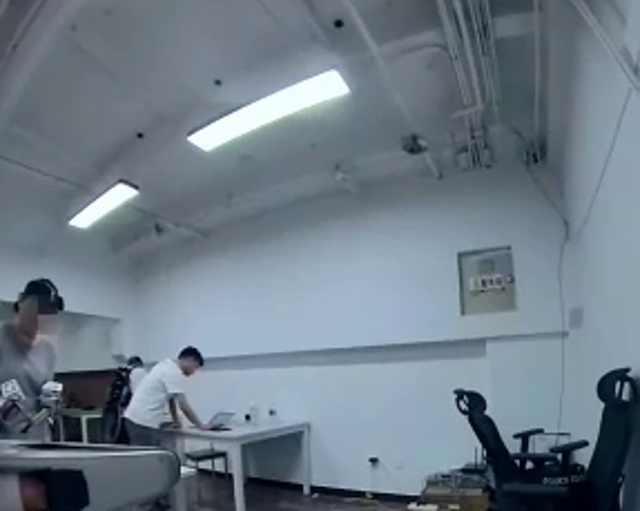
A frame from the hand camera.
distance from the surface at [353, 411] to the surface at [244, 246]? 2.22 metres
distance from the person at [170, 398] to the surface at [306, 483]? 1.48 metres
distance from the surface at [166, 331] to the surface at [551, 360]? 4.53 metres
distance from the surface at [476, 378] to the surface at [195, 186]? 3.39 metres
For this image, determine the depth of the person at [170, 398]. 2.68 metres
